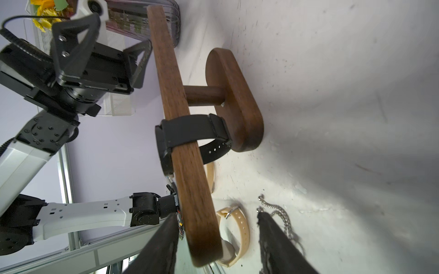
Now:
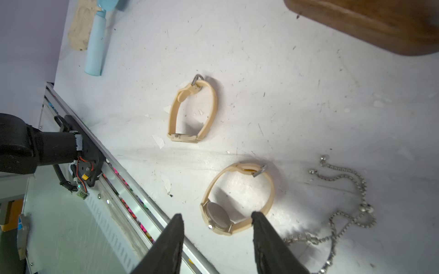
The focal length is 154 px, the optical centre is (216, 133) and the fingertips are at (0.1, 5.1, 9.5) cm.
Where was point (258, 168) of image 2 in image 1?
[228, 211]
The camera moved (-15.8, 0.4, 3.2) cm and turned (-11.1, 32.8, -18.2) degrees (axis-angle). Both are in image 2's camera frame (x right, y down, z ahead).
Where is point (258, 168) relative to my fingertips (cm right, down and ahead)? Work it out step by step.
Same point in image 1: (228, 211)
Lens distortion: small
With the camera's turn undone = (228, 211) rotated by (11.1, -32.8, 18.2) degrees = (113, 171)
Shift in x = 113 − 258 = -145 px
Pixels from centre = 113 − 216 = -103 px
Depth = (focal length × move right − pixels from centre × move ahead) ÷ shift = (154 × (-15.8) − (-103) × 3.2) ÷ (-145) = (-2433.2 − (-329.6)) ÷ (-145) = -2103.6 ÷ (-145) = 14.5 cm
Right of the camera ≈ 4.0 cm
Down from the camera ≈ 3.1 cm
From the fingertips = (right, down, depth) − fingertips = (4.0, 3.1, 14.5) − (0.1, 5.1, 9.5) = (3.9, -2.0, 5.0) cm
If I closed now, would that point be between the fingertips? no
